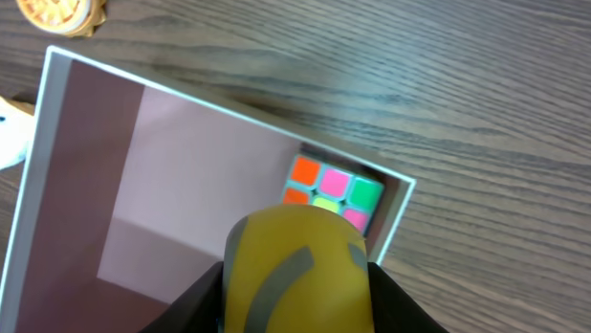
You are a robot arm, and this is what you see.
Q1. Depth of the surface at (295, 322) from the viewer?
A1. Estimated at 7.3 centimetres.

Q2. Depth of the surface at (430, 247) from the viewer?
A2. Estimated at 25.1 centimetres.

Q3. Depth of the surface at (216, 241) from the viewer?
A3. Estimated at 26.2 centimetres.

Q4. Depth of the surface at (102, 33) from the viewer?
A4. Estimated at 23.9 centimetres.

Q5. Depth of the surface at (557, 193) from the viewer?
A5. Estimated at 23.7 centimetres.

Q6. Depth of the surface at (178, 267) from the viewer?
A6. Estimated at 26.9 centimetres.

